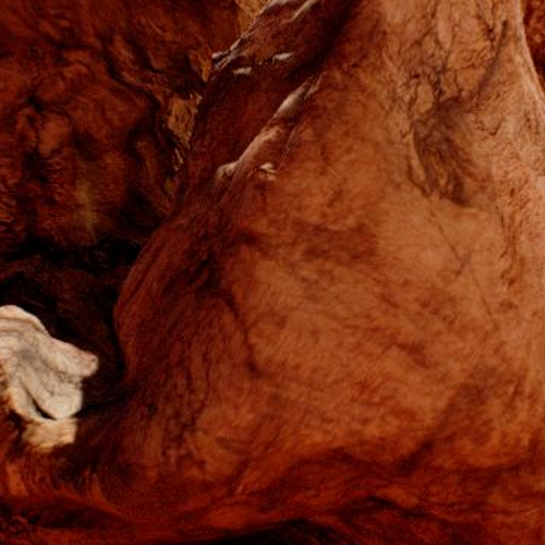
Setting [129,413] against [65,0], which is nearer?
[129,413]

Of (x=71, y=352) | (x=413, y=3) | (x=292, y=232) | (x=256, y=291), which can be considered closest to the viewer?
(x=256, y=291)

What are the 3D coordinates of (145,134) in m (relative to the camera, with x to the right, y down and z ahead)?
(-3.55, -3.96, 13.56)

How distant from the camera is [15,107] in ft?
40.4

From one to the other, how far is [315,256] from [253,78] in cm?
287

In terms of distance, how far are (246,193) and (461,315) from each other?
7.35 feet

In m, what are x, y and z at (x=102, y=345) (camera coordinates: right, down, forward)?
(-2.66, 1.11, 7.88)

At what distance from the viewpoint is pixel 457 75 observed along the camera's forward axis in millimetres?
5126

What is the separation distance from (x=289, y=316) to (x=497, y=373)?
222cm

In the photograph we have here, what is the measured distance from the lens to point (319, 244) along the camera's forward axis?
13.3ft

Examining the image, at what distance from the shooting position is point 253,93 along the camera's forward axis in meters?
5.66

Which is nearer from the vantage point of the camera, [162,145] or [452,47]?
[452,47]

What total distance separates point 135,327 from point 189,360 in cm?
164

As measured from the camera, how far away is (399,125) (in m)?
4.48

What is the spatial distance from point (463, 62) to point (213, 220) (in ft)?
10.9

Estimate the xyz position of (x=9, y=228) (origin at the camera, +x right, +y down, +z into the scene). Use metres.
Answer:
(-6.84, -1.22, 12.99)

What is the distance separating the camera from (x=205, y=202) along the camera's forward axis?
508 centimetres

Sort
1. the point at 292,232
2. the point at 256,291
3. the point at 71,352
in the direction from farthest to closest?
the point at 71,352 → the point at 292,232 → the point at 256,291

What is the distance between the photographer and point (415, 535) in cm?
572

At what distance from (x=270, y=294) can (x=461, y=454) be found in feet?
8.16

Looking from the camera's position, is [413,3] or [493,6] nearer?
[413,3]

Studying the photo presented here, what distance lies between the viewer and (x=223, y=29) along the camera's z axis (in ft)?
45.5

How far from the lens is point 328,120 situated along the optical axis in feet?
13.8
